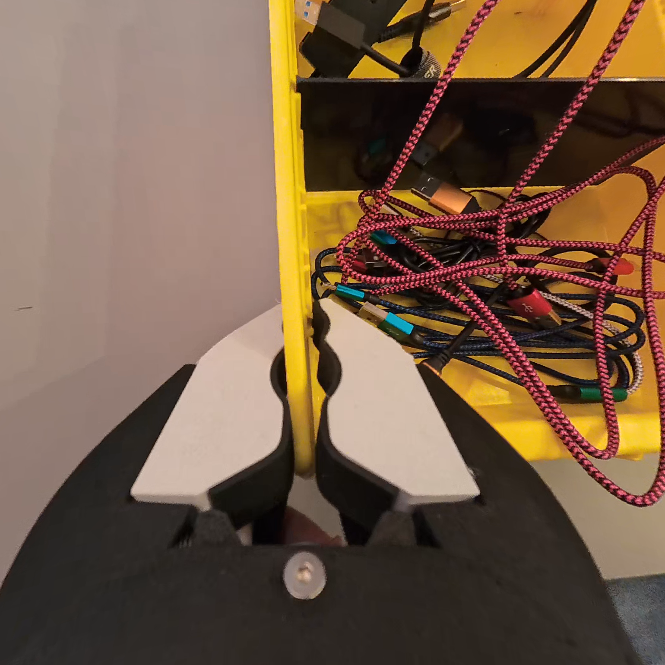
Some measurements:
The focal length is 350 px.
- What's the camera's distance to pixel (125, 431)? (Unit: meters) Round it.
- 0.07 m
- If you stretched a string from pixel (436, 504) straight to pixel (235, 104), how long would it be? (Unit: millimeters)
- 245 mm
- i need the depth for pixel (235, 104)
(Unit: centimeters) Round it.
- 22 cm
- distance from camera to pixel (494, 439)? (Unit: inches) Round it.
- 3 in
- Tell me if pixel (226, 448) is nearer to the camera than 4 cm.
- no
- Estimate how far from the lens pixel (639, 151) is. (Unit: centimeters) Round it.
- 20 cm
